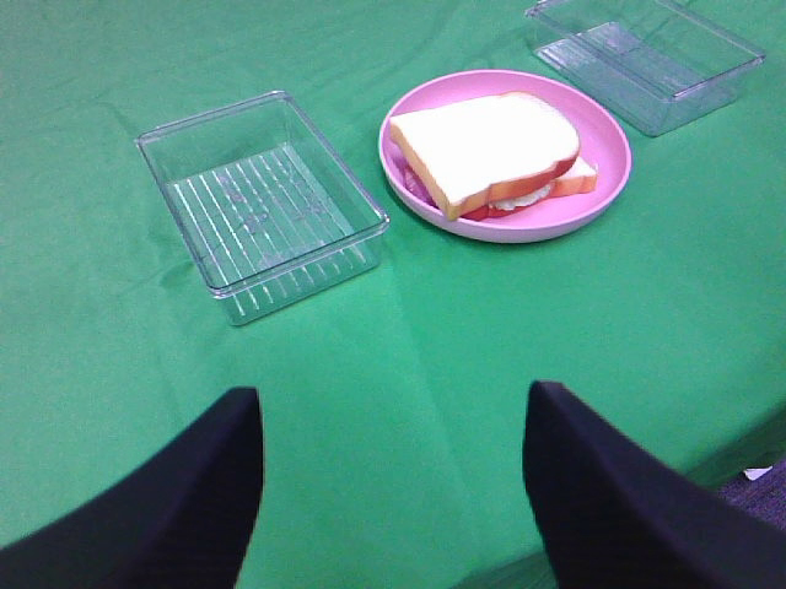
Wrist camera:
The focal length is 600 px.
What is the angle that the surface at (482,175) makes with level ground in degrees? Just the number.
2
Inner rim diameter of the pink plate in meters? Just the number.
0.191
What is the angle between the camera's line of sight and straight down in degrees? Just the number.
38
